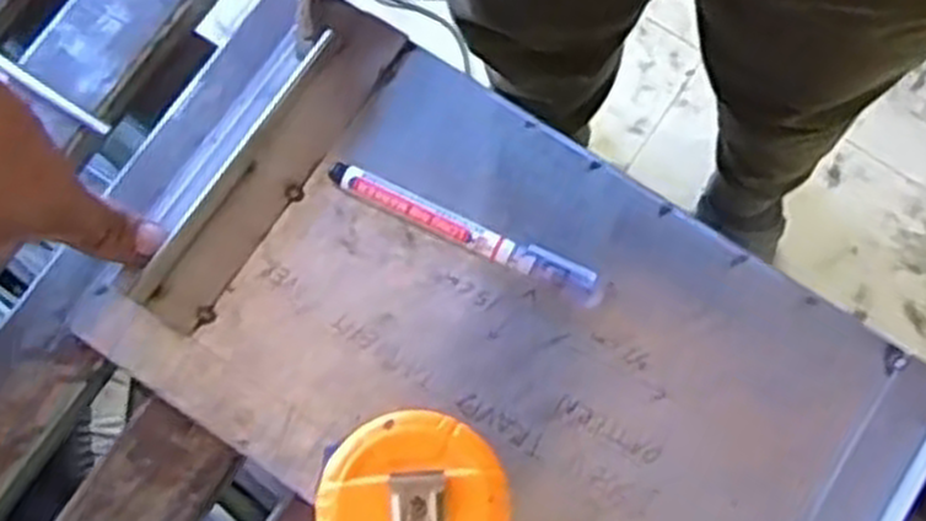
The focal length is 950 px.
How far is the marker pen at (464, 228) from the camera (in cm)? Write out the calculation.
Edge pixels: (331, 167), (602, 295)
Physical size across the line of sight ≈ 13.5 cm
Size in the image = √((602 - 331)² + (295 - 167)²) = 300 px
Distance from the camera = focal length × physical size / size in the image = 950 × 13.5 / 300 = 42.8 cm
